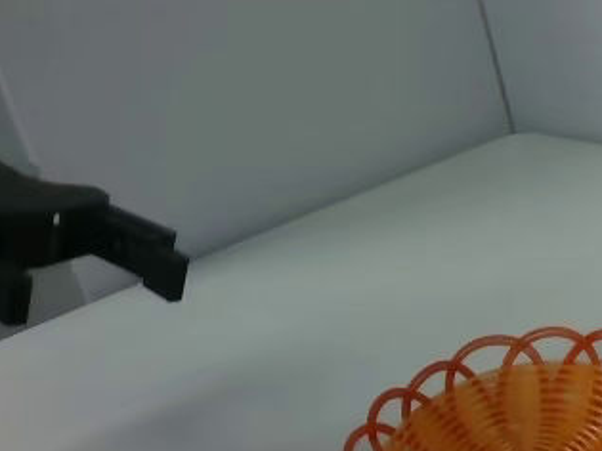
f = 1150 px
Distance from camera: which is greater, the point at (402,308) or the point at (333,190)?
the point at (333,190)

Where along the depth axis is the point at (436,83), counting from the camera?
97.8 centimeters

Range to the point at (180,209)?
93.1 centimeters

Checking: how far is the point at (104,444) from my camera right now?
64.9 centimeters

